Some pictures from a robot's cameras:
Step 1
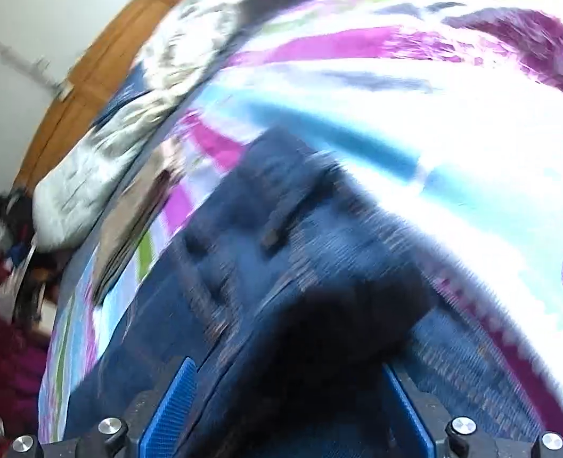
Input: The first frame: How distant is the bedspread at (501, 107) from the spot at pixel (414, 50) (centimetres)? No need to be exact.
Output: ~12 centimetres
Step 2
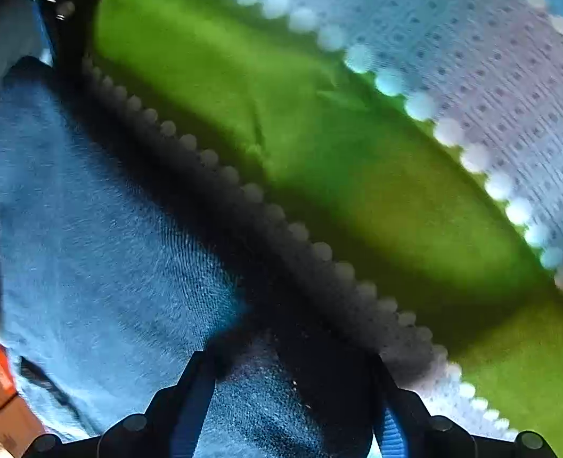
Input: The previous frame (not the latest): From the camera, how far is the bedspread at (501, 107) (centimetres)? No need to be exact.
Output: ~15 centimetres
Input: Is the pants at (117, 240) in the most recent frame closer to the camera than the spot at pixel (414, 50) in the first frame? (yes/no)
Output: yes
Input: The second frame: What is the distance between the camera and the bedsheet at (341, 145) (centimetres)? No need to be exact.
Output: ~11 centimetres
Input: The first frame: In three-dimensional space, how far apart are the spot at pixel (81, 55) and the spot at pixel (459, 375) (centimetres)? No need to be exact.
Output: ~190 centimetres
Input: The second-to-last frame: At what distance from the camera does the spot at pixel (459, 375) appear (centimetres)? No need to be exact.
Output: ~10 centimetres
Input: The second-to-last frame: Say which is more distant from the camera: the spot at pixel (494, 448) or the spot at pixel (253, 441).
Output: the spot at pixel (253, 441)
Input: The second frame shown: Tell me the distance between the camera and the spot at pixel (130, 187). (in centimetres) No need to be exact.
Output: ~12 centimetres
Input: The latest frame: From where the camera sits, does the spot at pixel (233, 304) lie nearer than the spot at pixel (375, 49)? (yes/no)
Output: no
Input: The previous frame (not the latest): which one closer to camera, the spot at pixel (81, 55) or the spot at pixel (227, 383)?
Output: the spot at pixel (227, 383)
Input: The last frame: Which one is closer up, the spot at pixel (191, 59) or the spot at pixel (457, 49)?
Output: the spot at pixel (457, 49)
